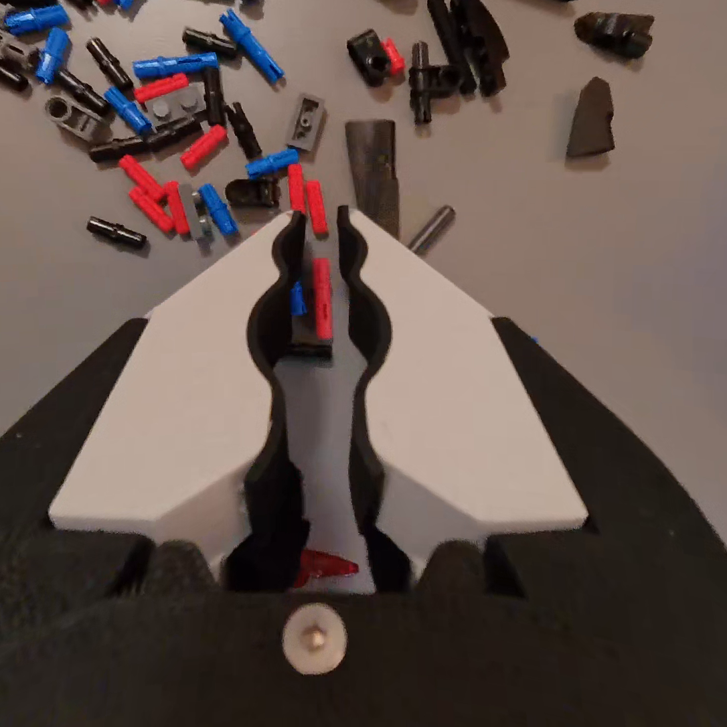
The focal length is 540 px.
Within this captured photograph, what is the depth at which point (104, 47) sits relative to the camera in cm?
13.4

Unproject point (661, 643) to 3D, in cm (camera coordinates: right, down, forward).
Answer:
(2.9, 2.6, 6.1)

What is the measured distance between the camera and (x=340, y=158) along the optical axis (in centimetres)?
15.5

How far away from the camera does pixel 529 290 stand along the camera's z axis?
172 millimetres

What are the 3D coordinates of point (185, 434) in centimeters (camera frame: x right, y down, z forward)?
(-2.5, 0.9, 7.4)

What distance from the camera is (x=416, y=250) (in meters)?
0.161

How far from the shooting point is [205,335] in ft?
0.291

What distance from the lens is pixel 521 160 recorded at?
16.4cm

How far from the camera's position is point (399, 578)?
0.180 m

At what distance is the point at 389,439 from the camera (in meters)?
0.077

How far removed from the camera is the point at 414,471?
0.073 m
